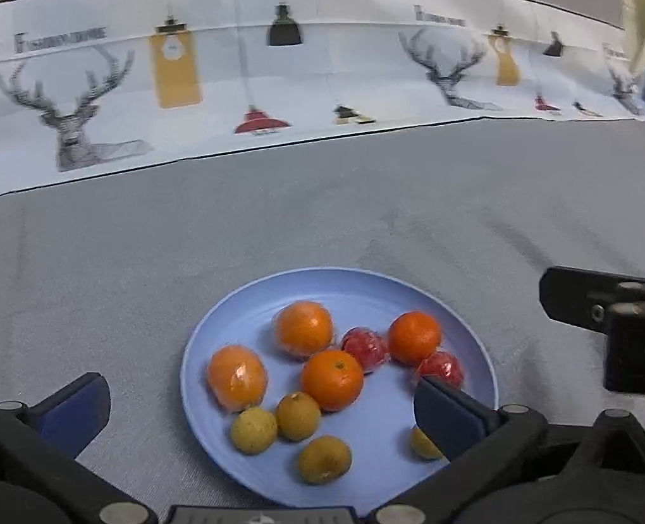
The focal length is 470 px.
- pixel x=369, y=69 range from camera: 731 millimeters
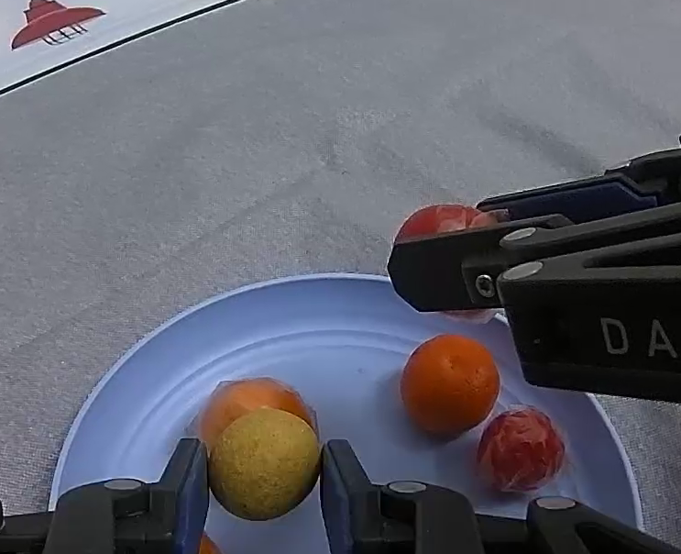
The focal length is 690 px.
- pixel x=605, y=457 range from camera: 237 millimeters
